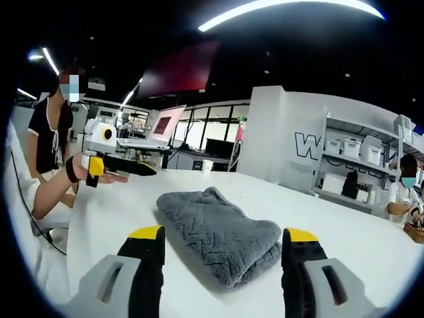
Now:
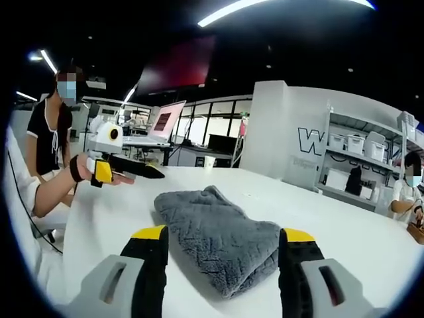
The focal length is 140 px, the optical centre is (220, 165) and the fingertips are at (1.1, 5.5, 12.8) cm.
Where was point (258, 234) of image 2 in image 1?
[256, 231]
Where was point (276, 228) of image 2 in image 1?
[274, 226]
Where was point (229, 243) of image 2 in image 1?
[231, 238]
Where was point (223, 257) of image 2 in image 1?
[226, 249]
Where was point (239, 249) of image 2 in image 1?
[240, 243]
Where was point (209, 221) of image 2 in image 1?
[211, 219]
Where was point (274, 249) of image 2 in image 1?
[272, 244]
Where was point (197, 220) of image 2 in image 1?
[200, 218]
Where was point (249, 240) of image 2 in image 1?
[249, 235]
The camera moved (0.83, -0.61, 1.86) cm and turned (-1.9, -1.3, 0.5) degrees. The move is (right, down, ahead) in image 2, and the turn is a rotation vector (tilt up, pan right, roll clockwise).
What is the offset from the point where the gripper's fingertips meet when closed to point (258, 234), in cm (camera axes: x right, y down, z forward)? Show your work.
Same point in image 1: (256, 231)
Lens distortion: too large to triangulate
Depth ≈ 20.7 cm
Right of the camera ≈ 6.3 cm
Down from the camera ≈ 11.4 cm
From the fingertips = (right, down, depth) − fingertips = (6.3, 11.4, 20.7) − (1.1, 5.5, 12.8) = (5.2, 5.9, 7.9) cm
Would the fingertips close on that exact spot? no
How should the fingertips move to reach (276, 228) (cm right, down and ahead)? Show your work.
Same point in image 1: (274, 226)
Lens distortion: too large to triangulate
Depth ≈ 22.7 cm
Right of the camera ≈ 10.5 cm
Down from the camera ≈ 11.7 cm
From the fingertips = (right, down, depth) − fingertips = (10.5, 11.7, 22.7) − (1.1, 5.5, 12.8) = (9.4, 6.2, 9.9) cm
Would the fingertips close on that exact spot? no
